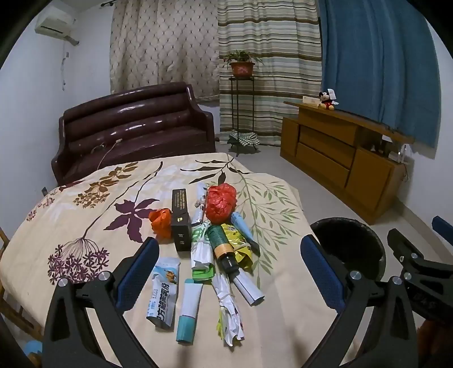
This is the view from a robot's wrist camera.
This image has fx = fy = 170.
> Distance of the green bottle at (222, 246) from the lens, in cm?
It's about 20.9 cm away.
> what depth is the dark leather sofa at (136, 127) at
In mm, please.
1764 mm.
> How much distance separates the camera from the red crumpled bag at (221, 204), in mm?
274 mm, roughly.
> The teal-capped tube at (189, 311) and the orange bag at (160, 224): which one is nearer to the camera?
It's the teal-capped tube.
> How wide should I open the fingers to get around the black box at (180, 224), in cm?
Maybe 2.5 cm.
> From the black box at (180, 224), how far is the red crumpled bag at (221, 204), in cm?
Straight line: 8.1 cm.
